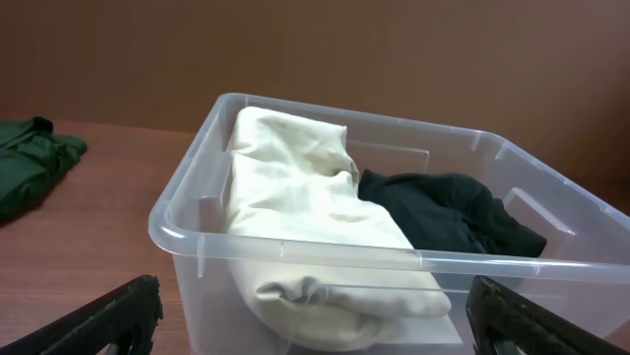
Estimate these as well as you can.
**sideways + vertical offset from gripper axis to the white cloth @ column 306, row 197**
Left by 0.4 in, down by 3.5 in

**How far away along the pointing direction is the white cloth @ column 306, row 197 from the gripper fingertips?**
8.5 in

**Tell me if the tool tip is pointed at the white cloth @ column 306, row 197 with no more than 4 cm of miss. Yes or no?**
No

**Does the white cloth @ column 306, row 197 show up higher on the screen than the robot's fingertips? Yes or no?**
Yes

